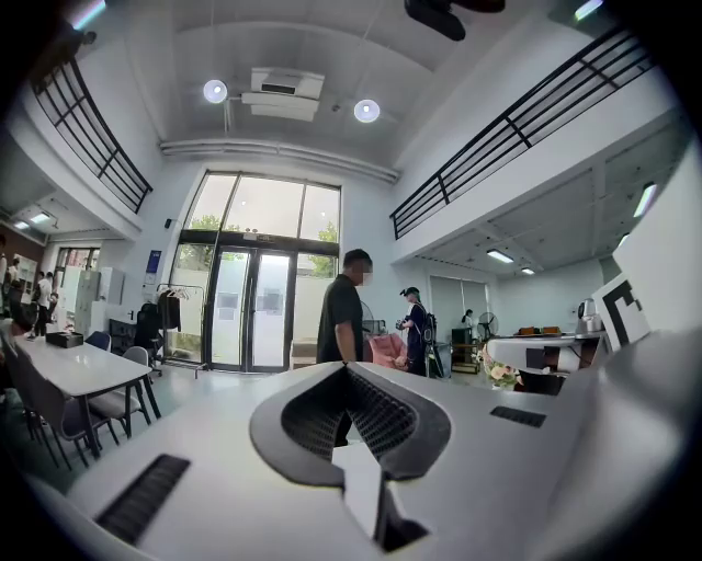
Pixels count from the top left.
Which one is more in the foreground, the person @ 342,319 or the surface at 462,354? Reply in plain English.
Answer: The person @ 342,319 is closest.
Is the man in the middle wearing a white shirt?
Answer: No, it's black.
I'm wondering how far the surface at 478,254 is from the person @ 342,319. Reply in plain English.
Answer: My estimate is 14.2 feet.
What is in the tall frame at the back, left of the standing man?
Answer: It is a set of glass double doors with windows around them.
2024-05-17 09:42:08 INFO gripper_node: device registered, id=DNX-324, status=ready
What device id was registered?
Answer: DNX-324
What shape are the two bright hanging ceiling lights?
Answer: Round.
